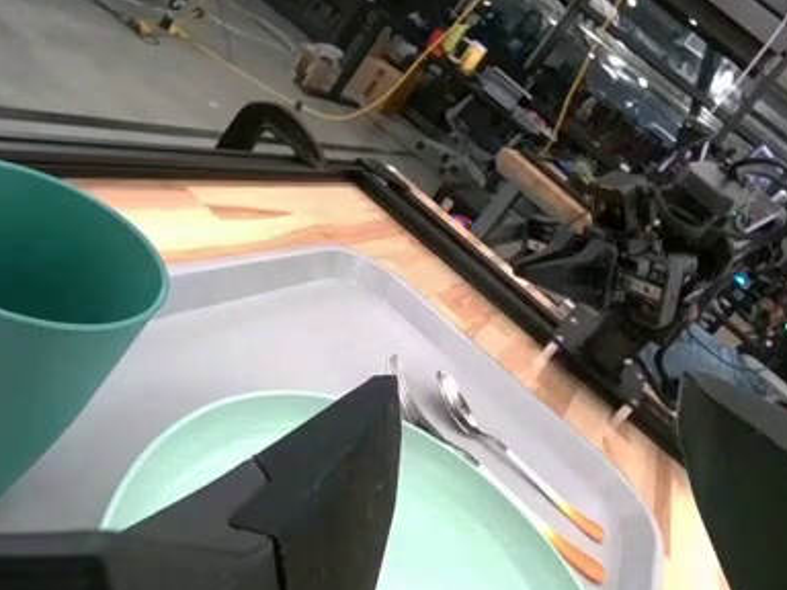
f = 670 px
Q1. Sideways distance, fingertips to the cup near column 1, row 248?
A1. 17 cm to the left

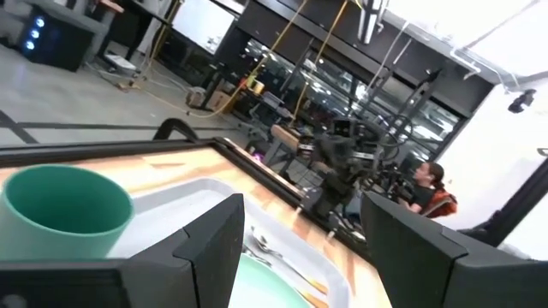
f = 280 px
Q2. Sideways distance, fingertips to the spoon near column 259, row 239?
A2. 4 cm to the left

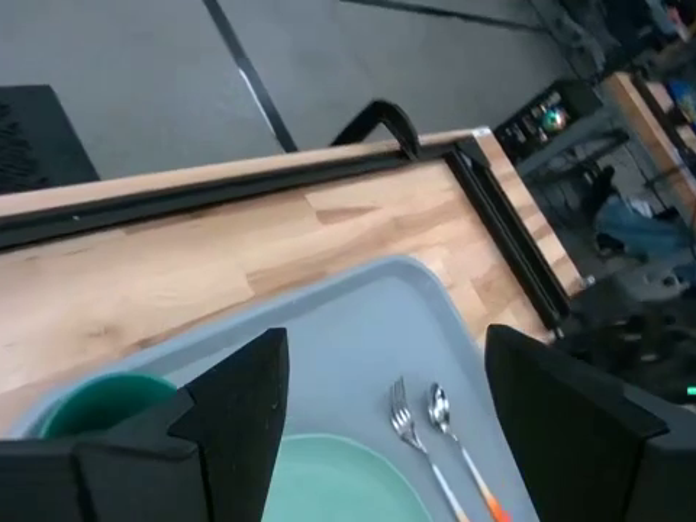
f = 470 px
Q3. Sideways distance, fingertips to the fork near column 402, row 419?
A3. 5 cm to the right

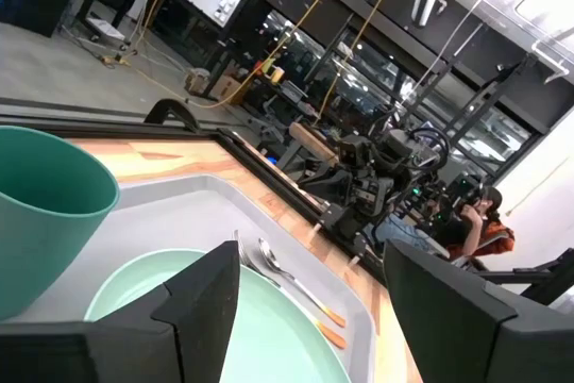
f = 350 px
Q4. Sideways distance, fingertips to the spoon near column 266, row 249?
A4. 3 cm to the left

